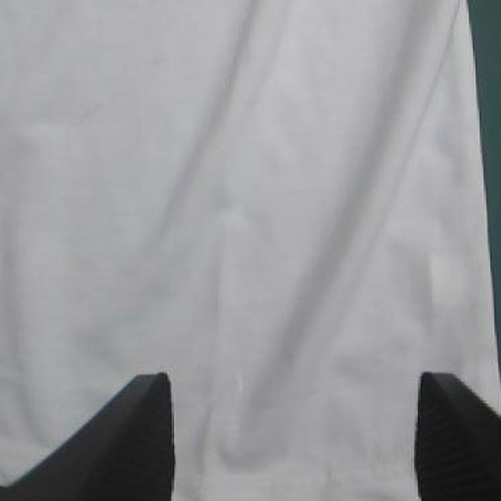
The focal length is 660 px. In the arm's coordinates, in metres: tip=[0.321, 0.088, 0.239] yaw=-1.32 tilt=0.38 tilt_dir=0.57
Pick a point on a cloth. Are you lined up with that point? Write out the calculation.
Cloth: pixel (125, 158)
Spot straight below the gripper: (330, 322)
Gap right in the picture ~ -0.088 m
Gap up in the picture ~ 0.067 m
Picture right, in the arm's axes = (cos(yaw), sin(yaw)) = (cos(-1.32), sin(-1.32)) = (0.248, -0.969)
Picture up, in the arm's axes = (-sin(yaw), cos(yaw)) = (0.969, 0.248)
Move = gap right * picture right + gap up * picture up = -0.088 * (0.248, -0.969) + 0.067 * (0.969, 0.248) = (0.043, 0.102) m
Goal = tip + move = (0.321, 0.088) + (0.043, 0.102) = (0.364, 0.190) m
Distance to move = sqrt(0.043**2 + 0.102**2) = 0.111 m
Lined up (within 0.02 m)? 0.111 >= 0.02, so no
